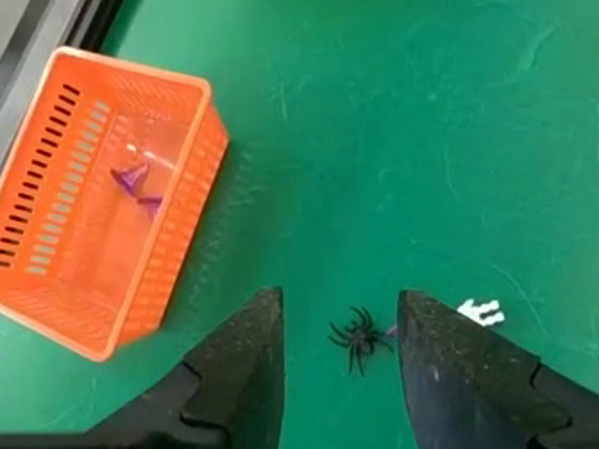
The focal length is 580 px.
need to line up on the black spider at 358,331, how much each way 25 millimetres right / 106 millimetres down
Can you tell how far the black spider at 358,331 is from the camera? 301 millimetres
